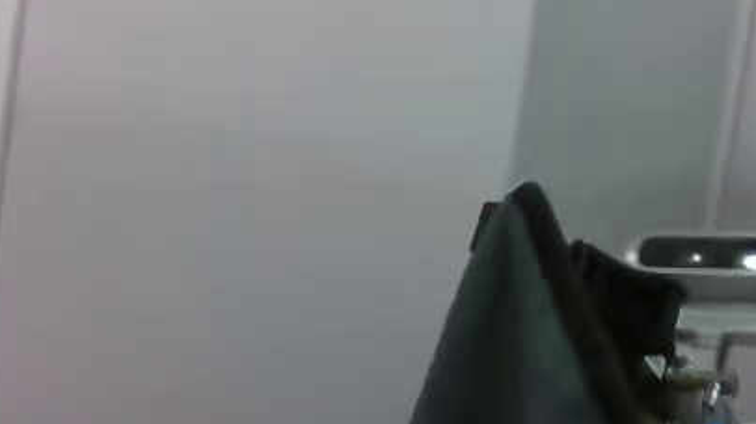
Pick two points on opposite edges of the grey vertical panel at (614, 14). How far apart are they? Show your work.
Physical span ≈ 16.9 cm
Edge pixels: (537, 3), (732, 33)
Span in the image = √((732 − 537)² + (33 − 3)²) = 197 px
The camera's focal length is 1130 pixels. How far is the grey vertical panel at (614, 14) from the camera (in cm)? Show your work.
Distance from the camera = focal length × physical span / span in the image = 1130 × 16.9 / 197 = 96.9 cm
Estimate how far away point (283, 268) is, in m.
0.867
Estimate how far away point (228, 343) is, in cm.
86.6
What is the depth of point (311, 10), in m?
0.849
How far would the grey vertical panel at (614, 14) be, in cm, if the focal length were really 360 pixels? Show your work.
Distance from the camera = focal length × physical span / span in the image = 360 × 16.9 / 197 = 30.9 cm
